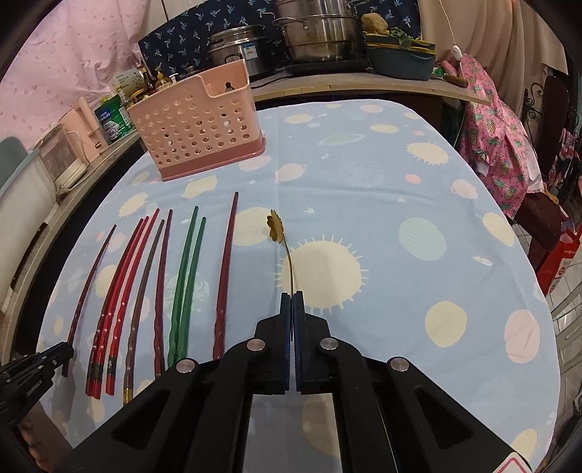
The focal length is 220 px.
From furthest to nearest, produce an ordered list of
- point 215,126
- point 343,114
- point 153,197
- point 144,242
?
point 343,114
point 153,197
point 215,126
point 144,242

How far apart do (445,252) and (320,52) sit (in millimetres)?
733

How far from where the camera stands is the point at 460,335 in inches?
4.57

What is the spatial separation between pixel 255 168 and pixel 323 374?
0.873 ft

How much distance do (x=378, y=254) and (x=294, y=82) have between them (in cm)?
59.5

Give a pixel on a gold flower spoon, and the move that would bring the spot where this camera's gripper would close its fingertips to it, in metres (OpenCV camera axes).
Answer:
(276, 227), offset (-0.015, -0.051, 0.067)

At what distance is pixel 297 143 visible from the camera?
313mm

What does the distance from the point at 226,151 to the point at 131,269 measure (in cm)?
20.8

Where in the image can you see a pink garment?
[498, 145]

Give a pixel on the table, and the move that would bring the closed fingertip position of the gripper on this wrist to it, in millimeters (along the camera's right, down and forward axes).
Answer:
(418,203), offset (125, -77, 70)

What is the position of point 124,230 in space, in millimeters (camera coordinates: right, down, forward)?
(-241, -20, 259)

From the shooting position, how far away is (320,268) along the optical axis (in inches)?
6.83

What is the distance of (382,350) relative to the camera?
12.6 centimetres

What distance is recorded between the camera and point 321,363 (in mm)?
71

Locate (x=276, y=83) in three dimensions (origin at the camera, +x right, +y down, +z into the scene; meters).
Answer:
(-0.050, -0.495, 0.565)

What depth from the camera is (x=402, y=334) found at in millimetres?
129

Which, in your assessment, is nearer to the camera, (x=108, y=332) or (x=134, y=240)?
(x=108, y=332)

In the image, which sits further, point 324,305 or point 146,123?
point 146,123

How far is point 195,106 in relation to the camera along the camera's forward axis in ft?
0.786

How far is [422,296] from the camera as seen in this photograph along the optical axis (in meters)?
0.143
